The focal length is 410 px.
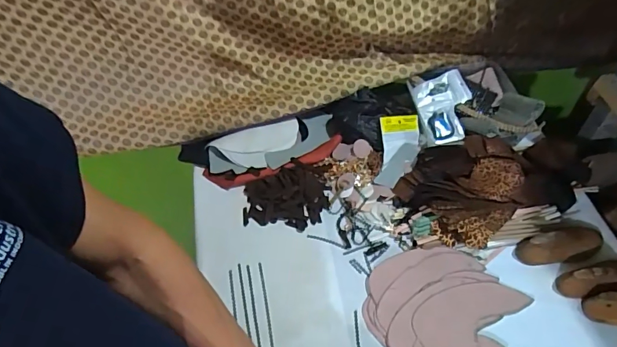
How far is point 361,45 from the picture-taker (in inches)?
34.41

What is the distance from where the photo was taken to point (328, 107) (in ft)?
2.805

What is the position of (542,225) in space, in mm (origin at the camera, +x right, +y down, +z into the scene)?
(380, 84, 672)

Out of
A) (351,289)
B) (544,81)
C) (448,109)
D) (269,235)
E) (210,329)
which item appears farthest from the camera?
(544,81)

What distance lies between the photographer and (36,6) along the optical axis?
703 millimetres

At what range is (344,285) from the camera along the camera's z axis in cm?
66.2

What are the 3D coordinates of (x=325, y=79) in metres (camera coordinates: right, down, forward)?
(0.036, -0.200, 0.880)

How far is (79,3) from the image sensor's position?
70.0cm

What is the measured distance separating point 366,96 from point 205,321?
0.533 meters

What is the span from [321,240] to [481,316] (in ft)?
0.900

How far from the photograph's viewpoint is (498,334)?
0.604m

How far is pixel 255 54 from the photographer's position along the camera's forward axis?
844mm

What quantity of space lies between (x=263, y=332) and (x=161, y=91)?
52.0 centimetres

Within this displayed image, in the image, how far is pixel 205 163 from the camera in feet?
2.662

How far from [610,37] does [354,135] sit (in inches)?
25.16

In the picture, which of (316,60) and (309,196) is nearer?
(309,196)

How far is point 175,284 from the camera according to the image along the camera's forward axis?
0.394 metres

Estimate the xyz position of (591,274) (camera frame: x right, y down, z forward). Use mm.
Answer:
(410, 147, 599)

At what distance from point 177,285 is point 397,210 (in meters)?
0.437

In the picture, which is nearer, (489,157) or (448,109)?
(489,157)

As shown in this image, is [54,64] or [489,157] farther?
[54,64]

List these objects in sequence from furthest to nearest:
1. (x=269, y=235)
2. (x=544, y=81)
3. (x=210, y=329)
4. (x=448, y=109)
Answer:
(x=544, y=81)
(x=448, y=109)
(x=269, y=235)
(x=210, y=329)

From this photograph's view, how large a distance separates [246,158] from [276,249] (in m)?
0.193
